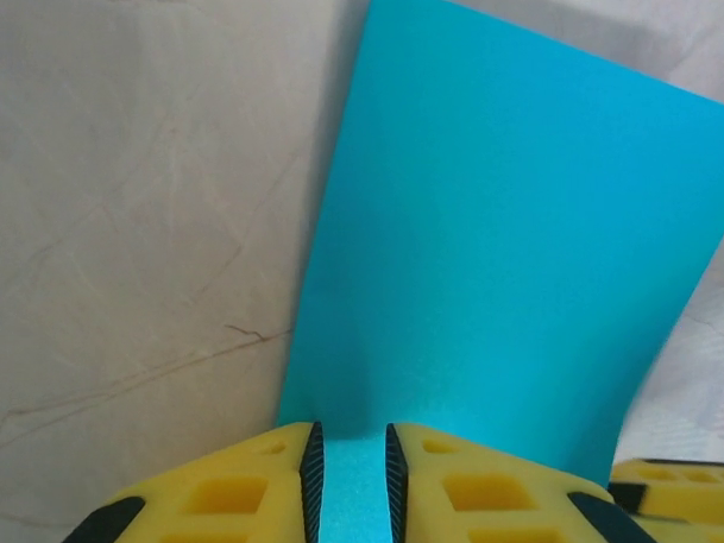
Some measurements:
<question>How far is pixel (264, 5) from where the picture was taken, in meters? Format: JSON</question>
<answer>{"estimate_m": 0.065}</answer>
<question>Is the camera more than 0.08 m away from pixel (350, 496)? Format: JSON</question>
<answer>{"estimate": true}</answer>
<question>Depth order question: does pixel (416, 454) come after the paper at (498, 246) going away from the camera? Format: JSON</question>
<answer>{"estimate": false}</answer>
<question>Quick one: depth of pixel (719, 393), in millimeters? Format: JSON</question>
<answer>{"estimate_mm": 268}</answer>
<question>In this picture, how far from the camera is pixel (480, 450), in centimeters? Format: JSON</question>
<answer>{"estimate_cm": 7.5}</answer>
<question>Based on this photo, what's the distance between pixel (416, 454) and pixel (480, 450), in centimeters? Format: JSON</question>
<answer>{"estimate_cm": 1.0}</answer>
